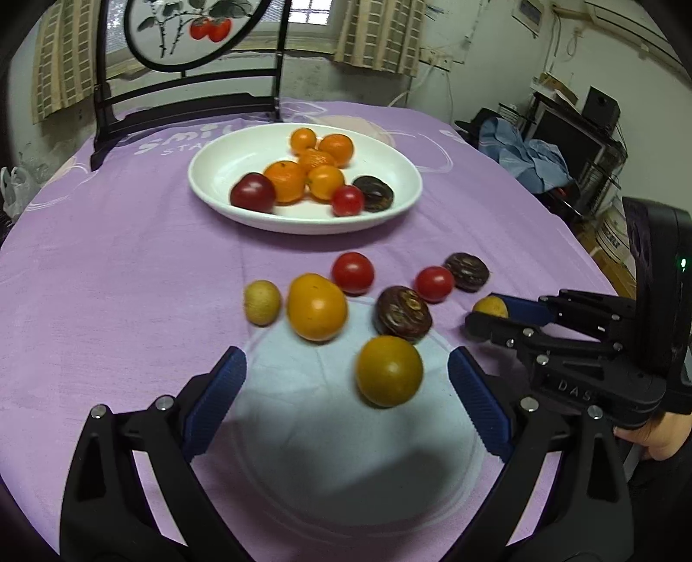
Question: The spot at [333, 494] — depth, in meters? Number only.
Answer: 0.102

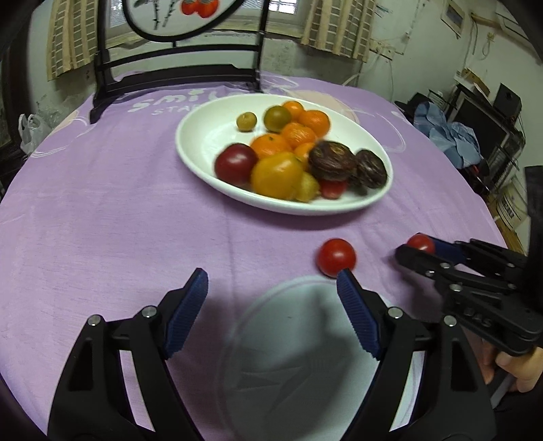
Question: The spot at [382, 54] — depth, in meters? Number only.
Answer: 0.794

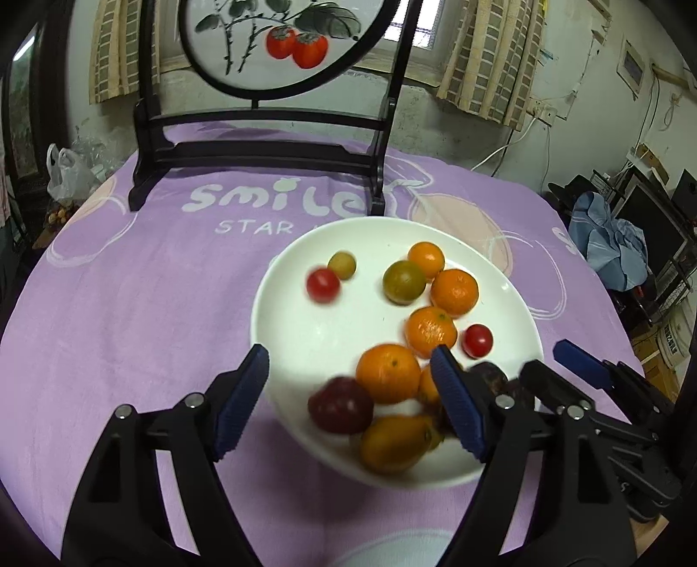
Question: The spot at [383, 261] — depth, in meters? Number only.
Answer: 0.269

